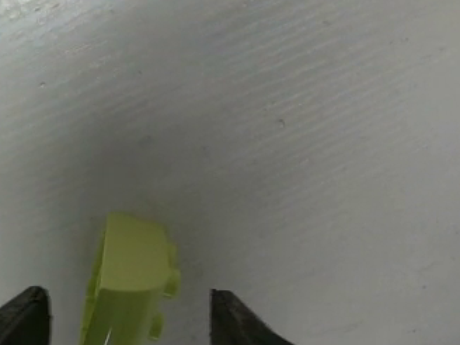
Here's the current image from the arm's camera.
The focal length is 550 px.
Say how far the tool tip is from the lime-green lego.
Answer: 0.009 m
